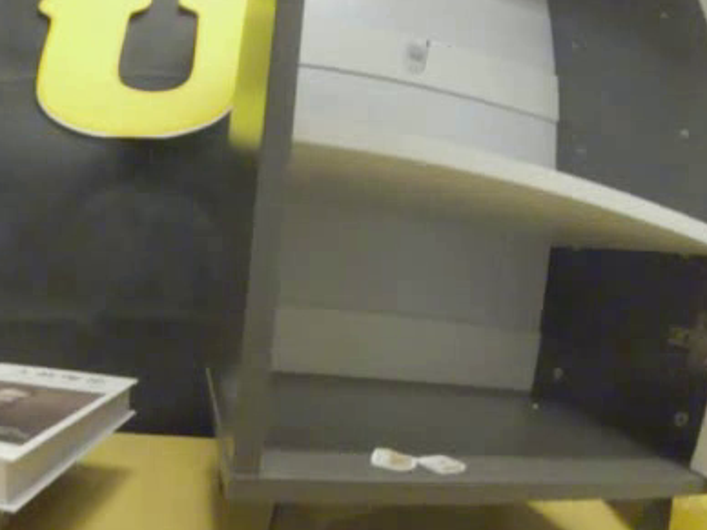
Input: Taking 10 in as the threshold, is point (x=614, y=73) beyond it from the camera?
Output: yes
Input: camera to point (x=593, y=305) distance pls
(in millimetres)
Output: 600 mm
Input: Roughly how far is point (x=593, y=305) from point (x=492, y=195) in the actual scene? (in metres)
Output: 0.254 m
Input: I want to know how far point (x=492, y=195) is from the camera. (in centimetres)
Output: 42.6 cm
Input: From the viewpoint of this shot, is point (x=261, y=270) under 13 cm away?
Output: no
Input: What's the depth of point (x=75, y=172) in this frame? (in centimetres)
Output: 73.7 cm
